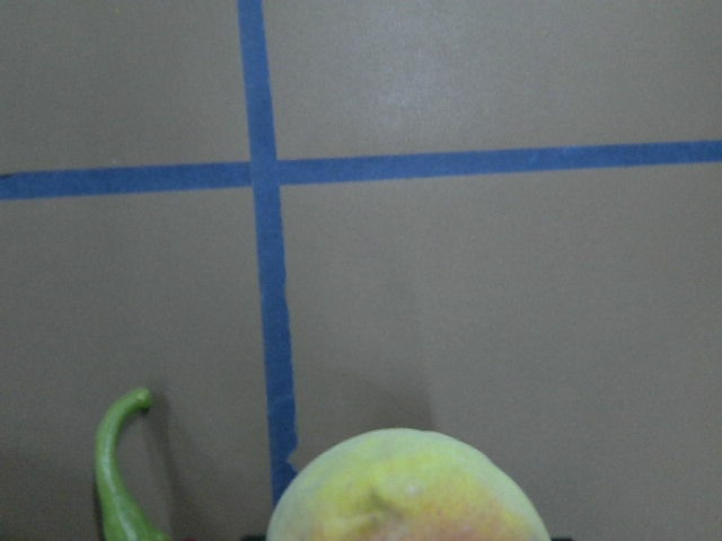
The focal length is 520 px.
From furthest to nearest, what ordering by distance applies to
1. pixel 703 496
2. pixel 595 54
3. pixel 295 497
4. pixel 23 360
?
pixel 595 54 → pixel 703 496 → pixel 23 360 → pixel 295 497

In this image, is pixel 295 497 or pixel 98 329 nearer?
pixel 295 497

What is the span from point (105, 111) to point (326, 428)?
0.471 feet

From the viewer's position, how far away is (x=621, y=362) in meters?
0.205

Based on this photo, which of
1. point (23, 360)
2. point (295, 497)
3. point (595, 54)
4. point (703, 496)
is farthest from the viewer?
point (595, 54)

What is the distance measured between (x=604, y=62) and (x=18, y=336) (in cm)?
25.5

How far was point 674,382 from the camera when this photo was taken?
207mm

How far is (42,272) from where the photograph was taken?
0.599ft

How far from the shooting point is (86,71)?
0.196m

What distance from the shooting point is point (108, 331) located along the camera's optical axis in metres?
0.182

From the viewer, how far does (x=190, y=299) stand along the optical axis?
0.615ft

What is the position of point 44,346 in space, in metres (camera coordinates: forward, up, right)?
(0.179, -0.027, -0.109)

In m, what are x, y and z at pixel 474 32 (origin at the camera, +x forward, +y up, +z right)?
(0.221, 0.101, 0.048)

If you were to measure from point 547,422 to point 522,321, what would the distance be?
0.127ft

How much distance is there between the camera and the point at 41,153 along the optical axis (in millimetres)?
189

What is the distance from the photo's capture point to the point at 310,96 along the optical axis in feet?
0.676

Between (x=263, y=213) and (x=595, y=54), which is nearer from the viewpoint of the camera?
(x=263, y=213)

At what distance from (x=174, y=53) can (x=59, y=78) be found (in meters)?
0.043

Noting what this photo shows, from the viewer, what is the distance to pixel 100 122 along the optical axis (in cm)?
19.4

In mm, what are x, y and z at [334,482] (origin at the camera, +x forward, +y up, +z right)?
(149, -61, -8)

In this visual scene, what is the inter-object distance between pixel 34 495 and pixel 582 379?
19.9 centimetres

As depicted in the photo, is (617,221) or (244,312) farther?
(617,221)

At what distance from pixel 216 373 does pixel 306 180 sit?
7.9 centimetres
